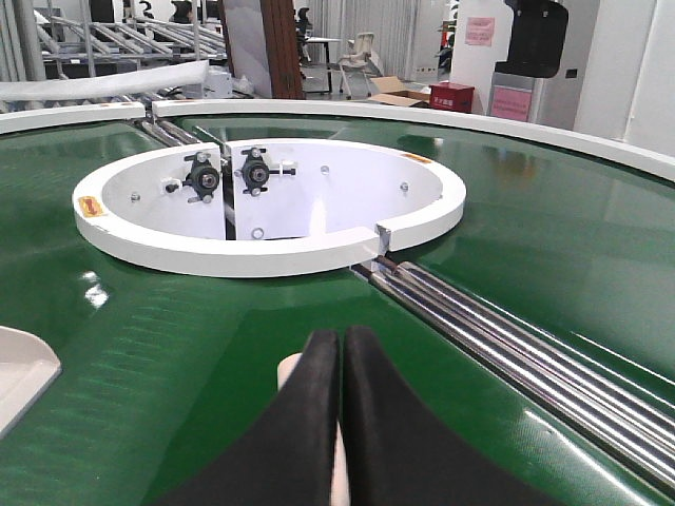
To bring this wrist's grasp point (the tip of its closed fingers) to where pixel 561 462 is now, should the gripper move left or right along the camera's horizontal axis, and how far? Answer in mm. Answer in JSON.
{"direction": "right", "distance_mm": 171}

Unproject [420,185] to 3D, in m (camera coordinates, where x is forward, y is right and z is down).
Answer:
(1.018, 0.160, -0.098)

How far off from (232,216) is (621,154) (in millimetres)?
914

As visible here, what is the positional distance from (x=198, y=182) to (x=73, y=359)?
611mm

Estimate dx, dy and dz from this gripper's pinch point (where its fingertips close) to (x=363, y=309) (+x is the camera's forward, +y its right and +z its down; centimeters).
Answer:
(47.6, 2.9, 5.5)

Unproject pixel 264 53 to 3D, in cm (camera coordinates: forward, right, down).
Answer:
(208.8, -29.4, -72.5)

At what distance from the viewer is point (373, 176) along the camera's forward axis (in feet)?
3.700

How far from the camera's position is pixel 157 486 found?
0.369 metres

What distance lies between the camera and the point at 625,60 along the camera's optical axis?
10.762 ft

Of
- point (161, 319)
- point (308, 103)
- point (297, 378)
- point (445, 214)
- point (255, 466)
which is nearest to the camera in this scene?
point (255, 466)

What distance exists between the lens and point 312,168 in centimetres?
117.3

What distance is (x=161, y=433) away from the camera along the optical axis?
0.415 m

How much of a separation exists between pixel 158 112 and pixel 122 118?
0.100 meters

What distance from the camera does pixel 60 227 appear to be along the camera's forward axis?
77.4cm

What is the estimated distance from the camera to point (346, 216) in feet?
3.819

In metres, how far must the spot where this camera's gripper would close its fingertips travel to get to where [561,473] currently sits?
0.352

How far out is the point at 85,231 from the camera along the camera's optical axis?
0.717m

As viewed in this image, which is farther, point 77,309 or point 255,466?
point 77,309

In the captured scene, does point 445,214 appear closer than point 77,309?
No

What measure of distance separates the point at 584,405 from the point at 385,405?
45.1cm

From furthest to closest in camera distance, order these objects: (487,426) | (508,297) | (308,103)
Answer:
(308,103)
(508,297)
(487,426)

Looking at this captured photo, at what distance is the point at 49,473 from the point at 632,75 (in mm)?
3732

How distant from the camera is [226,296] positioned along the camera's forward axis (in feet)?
1.997

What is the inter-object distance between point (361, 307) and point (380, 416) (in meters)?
0.525

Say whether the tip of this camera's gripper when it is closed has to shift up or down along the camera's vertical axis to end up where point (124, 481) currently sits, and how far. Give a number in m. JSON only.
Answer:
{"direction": "down", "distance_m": 0.145}

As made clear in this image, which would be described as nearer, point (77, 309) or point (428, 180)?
point (77, 309)

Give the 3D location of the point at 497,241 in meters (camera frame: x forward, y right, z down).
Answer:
(0.798, 0.243, 0.011)
